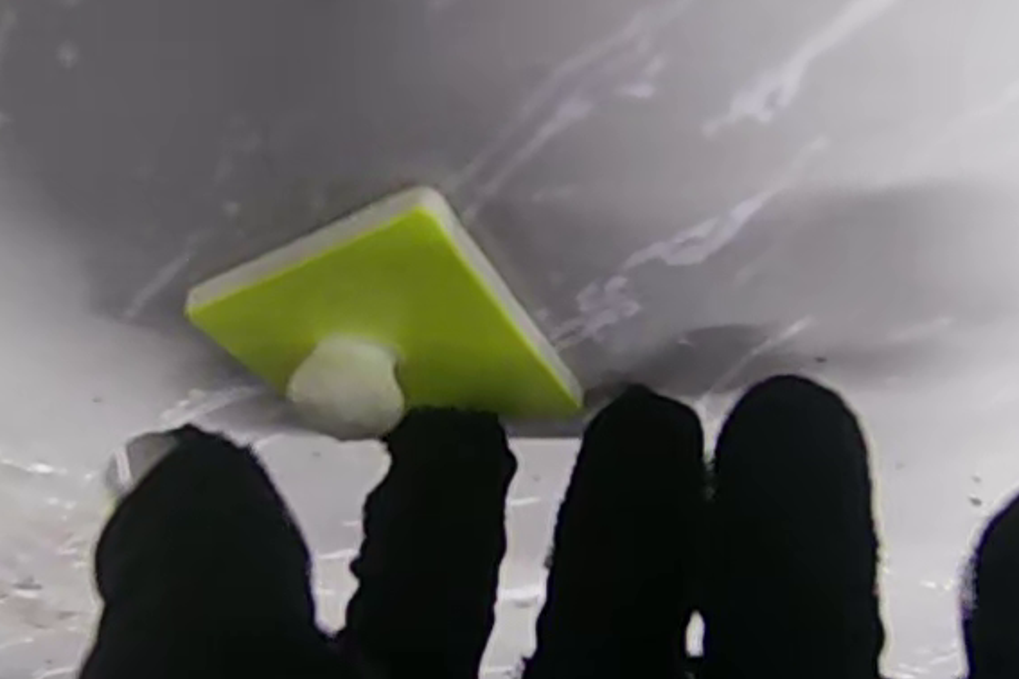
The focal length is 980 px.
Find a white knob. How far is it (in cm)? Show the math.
Position in the image: (347, 397)
Endpoints: (288, 388), (399, 388)
Apparent size = 399 − 288 = 111 px
True size ≈ 1.4 cm
Depth = focal length × true size / apparent size = 980 × 1.4 / 111 = 12.4 cm
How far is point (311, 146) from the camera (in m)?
0.096
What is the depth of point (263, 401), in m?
0.144
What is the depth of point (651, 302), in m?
0.115
